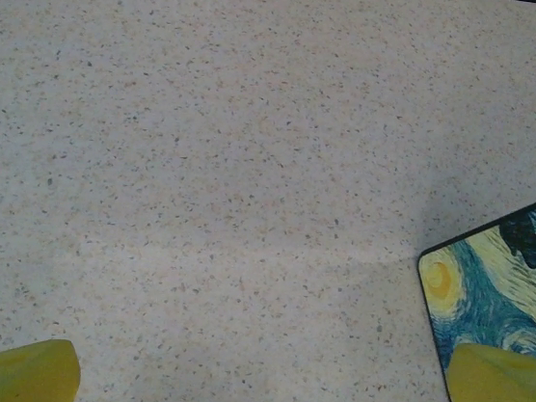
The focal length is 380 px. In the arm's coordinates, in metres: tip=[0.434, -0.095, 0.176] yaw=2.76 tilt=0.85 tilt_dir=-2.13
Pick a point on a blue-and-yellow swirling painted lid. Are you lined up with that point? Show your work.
Blue-and-yellow swirling painted lid: pixel (497, 274)
Where the gripper would land if lowered straight down: (214, 363)
Gap right in the picture ≈ 0.158 m
Gap up in the picture ≈ 0.050 m
Picture right, in the arm's axes = (cos(yaw), sin(yaw)) = (cos(2.76), sin(2.76)) = (-0.928, 0.372)
Picture up, in the arm's axes = (-sin(yaw), cos(yaw)) = (-0.372, -0.928)
Move = gap right × picture right + gap up × picture up = 0.158 × (-0.928, 0.372) + 0.050 × (-0.372, -0.928) = (-0.165, 0.012) m
New position = tip + move = (0.434, -0.095) + (-0.165, 0.012) = (0.269, -0.083) m
Length of the move = √((-0.165)² + 0.012²) = 0.165 m
Lined up (within 0.02 m)? 0.165 ≥ 0.02, so no
